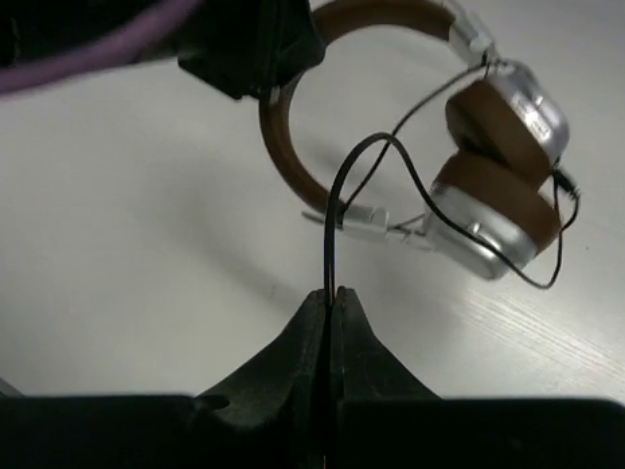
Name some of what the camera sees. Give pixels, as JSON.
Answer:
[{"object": "blurred purple cable", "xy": [156, 24]}, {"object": "thin black cord", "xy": [334, 190]}]

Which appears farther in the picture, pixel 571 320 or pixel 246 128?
pixel 246 128

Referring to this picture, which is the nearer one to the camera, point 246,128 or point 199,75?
point 199,75

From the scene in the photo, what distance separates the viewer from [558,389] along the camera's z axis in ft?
1.361

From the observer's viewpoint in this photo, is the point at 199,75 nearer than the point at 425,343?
Yes

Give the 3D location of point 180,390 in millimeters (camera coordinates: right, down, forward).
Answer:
(-109, 130, 451)

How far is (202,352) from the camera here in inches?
18.06

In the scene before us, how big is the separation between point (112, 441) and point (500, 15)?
0.597 metres

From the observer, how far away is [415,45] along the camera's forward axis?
0.537 metres

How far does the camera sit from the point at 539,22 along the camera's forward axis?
20.89 inches

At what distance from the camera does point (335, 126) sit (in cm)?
51.6

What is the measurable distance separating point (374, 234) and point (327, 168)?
7.85 inches

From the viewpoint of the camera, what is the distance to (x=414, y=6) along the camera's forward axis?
12.43 inches

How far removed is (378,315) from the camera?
452 millimetres

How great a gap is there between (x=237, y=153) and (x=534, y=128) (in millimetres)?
311

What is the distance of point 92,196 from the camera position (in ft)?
1.706

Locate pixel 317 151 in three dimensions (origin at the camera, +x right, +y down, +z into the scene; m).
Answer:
(0.006, -0.080, 0.509)

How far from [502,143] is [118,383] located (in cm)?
36.5
